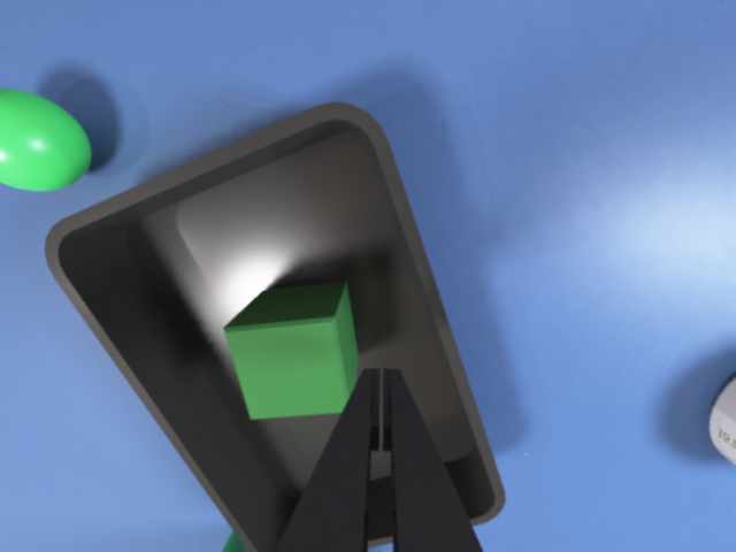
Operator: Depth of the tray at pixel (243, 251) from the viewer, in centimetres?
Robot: 16.1
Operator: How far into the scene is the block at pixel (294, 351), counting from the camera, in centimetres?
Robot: 12.6
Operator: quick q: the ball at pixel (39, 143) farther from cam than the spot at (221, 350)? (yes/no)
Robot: no
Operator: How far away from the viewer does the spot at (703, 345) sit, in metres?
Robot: 0.170
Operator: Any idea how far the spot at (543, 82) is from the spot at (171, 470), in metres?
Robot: 0.316
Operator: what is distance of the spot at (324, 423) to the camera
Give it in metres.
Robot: 0.194
